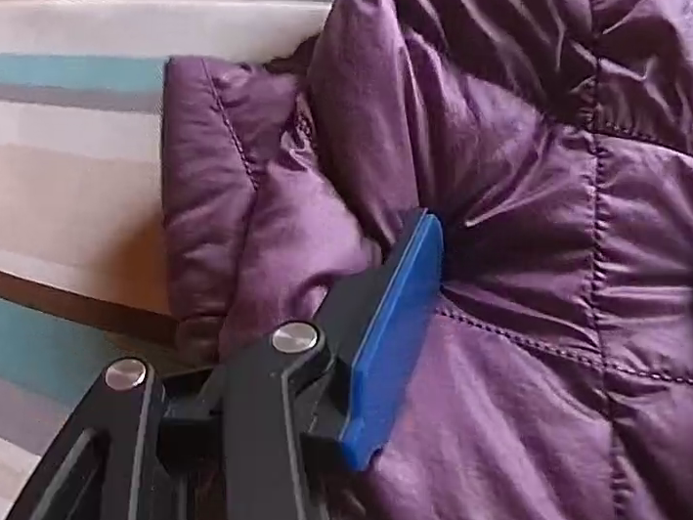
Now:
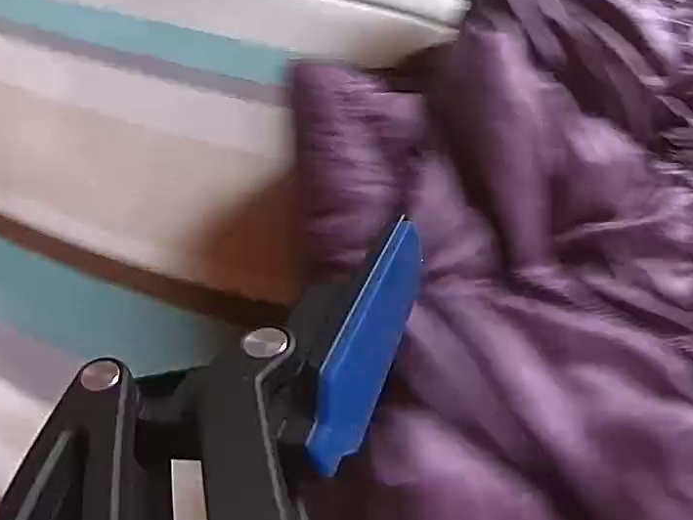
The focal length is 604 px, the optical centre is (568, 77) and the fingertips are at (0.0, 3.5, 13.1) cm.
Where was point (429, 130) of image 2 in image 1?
[295, 112]
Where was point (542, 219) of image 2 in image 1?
[405, 198]
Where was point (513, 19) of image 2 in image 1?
out of view
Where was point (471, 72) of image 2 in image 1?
[342, 45]
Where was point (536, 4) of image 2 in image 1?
out of view
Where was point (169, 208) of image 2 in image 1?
[87, 231]
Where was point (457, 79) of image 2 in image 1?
[330, 55]
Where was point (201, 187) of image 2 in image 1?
[114, 206]
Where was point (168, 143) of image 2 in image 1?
[91, 168]
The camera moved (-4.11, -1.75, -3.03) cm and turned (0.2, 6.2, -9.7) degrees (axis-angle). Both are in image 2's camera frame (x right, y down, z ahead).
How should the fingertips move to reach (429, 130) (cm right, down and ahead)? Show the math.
Match in image 1: (295, 112)
Lens distortion: large, but it has little effect on this depth
Corrected for the turn = (295, 112) rotated by (-0.2, -6.2, 9.7) degrees = (210, 61)
Disparity in x = 210 − 429 = -219 px
Pixels from centre = 210 − 568 = -358 px
Depth = (focal length × move right − pixels from centre × move ahead) / disparity = (604 × (-4.11) − (-358) × (-3.03)) / (-219) = (-2482.44 − 1084.74) / (-219) = -3567.18 / (-219) = 16.3 cm
Right of the camera = (x − centre x) × depth / focal length = (429 − 568) × 16.3 / 604 = -3.8 cm
Down from the camera = (y − centre y) × depth / focal length = (130 − 77) × 16.3 / 604 = 1.4 cm
Offset = (right, down, depth) − fingertips = (-3.8, 1.4, 16.3) − (0.0, 3.5, 13.1) = (-3.8, -2.1, 3.2) cm
Between the fingers? no
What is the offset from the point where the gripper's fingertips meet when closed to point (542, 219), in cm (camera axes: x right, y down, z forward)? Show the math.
Match in image 1: (405, 198)
Lens distortion: small
Corrected for the turn = (405, 198) rotated by (-0.2, -6.2, 9.7) degrees = (313, 169)
Disparity in x = 313 − 542 = -229 px
Pixels from centre = 313 − 568 = -255 px
Depth = (focal length × move right − pixels from centre × move ahead) / disparity = (604 × (-4.11) − (-255) × (-3.03)) / (-229) = (-2482.44 − 772.65) / (-229) = -3255.09 / (-229) = 14.2 cm
Right of the camera = (x − centre x) × depth / focal length = (542 − 568) × 14.2 / 604 = -0.6 cm
Down from the camera = (y − centre y) × depth / focal length = (219 − 77) × 14.2 / 604 = 3.3 cm
Offset = (right, down, depth) − fingertips = (-0.6, 3.3, 14.2) − (0.0, 3.5, 13.1) = (-0.6, -0.2, 1.1) cm
Between the fingers? maybe
